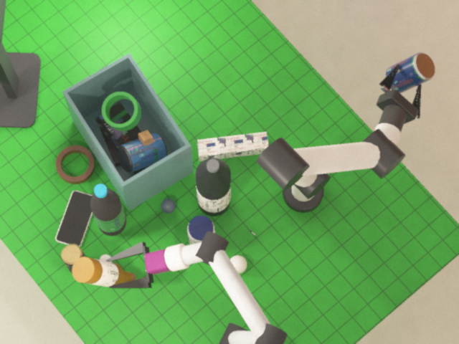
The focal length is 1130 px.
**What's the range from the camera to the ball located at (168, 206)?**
9.8 feet from the camera.

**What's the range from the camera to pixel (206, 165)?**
9.0 feet from the camera.

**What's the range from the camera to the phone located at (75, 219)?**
9.9 feet from the camera.

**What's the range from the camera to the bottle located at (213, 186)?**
9.1 feet from the camera.

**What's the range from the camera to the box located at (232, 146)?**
9.9 feet from the camera.

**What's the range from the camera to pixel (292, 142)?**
10.1 feet from the camera.

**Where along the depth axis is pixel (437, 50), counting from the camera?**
Roughly 13.0 feet from the viewpoint.

